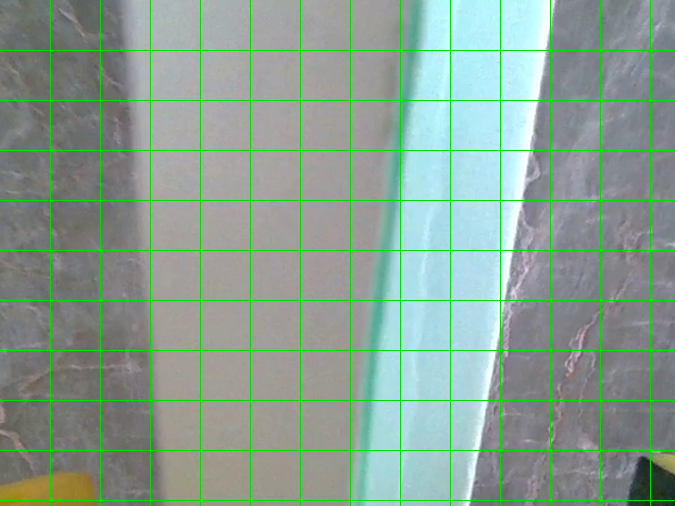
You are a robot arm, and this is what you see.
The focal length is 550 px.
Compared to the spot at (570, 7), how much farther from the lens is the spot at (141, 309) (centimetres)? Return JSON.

{"value_cm": 2.7}

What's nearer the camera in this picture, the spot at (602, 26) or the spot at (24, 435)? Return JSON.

{"value": "spot at (602, 26)"}

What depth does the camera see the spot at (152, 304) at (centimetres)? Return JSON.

{"value_cm": 17.2}

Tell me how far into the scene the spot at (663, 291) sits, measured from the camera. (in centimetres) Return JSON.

{"value_cm": 17.0}

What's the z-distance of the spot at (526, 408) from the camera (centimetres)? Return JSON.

{"value_cm": 18.3}

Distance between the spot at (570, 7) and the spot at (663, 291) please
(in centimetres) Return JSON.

{"value_cm": 9.0}

